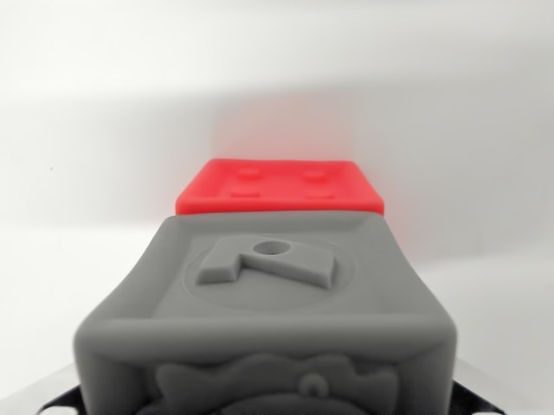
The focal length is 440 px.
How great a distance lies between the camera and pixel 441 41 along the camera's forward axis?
0.486ft

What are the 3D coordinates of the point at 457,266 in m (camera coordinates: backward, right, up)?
(-0.172, 0.068, -0.023)

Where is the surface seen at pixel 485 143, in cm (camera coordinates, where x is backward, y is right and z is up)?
(-15.8, 7.2, 2.3)

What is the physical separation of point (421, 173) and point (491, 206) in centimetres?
3.0

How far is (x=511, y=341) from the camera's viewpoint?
181 mm

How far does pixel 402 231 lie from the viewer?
0.168 meters

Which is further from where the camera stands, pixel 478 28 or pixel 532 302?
pixel 532 302

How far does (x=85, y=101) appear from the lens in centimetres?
15.6

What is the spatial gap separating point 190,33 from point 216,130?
33 mm

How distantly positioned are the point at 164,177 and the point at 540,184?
139 millimetres

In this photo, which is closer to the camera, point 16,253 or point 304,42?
point 304,42

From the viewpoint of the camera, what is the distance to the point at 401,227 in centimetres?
16.7

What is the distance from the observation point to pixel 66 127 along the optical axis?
6.23 inches

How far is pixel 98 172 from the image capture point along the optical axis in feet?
0.535

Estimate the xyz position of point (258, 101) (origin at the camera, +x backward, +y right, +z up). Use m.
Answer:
(-0.155, -0.009, 0.038)

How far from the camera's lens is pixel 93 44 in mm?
150

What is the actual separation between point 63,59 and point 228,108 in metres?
0.058

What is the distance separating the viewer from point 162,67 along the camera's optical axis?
152mm

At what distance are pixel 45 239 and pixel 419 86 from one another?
0.151m

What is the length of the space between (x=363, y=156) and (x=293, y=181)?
36mm
